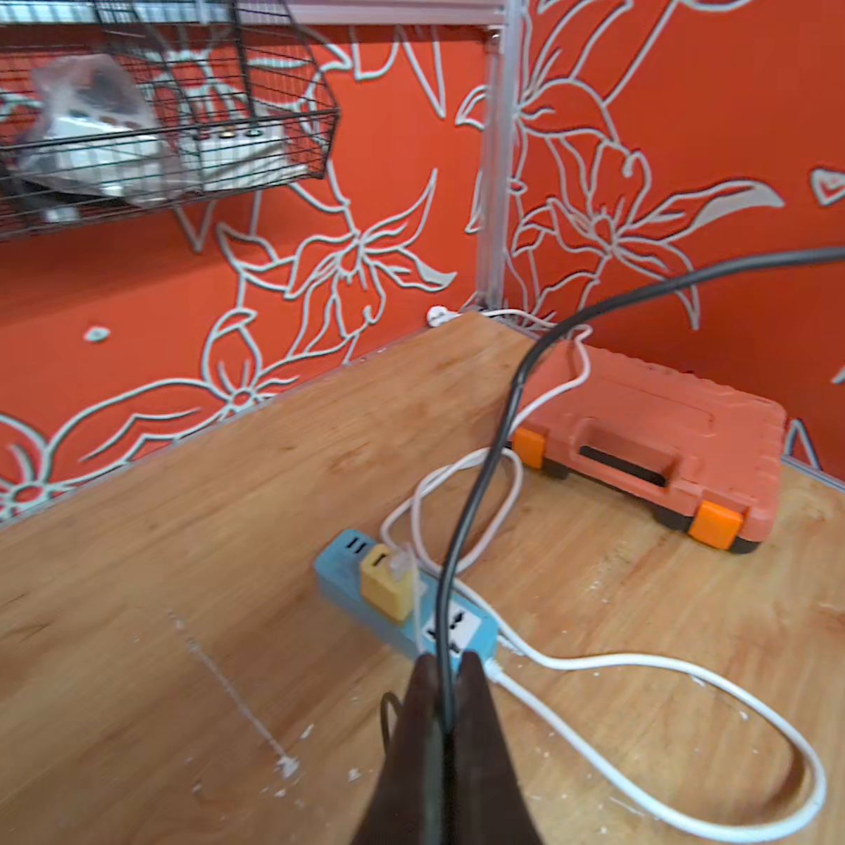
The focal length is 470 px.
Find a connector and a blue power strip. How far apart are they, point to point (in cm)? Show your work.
Connector: at (384, 570), depth ≈ 34.2 cm
Blue power strip: at (472, 626), depth ≈ 35.9 cm
Offset in the image plane ≈ 7.9 cm
Depth offset = 35.9 - 34.2 = 1.7 cm
Straight-line distance = sqrt(offset in the image plane^2 + depth offset^2) = sqrt(7.9^2 + 1.7^2) = 8.1 cm
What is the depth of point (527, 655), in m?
0.37
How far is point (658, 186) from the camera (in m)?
0.62
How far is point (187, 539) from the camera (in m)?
0.46
